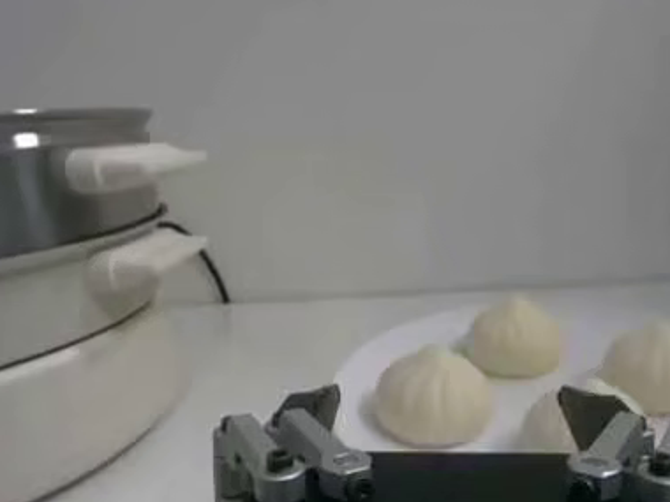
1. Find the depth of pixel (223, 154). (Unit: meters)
0.592 meters.
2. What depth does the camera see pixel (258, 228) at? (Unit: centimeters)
61.4 centimeters.
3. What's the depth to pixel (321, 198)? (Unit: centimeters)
60.0 centimeters.
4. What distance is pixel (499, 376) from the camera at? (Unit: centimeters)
42.7 centimeters.
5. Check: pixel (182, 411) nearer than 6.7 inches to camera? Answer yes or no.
No.
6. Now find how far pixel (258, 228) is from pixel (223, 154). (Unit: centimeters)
8.1 centimeters.
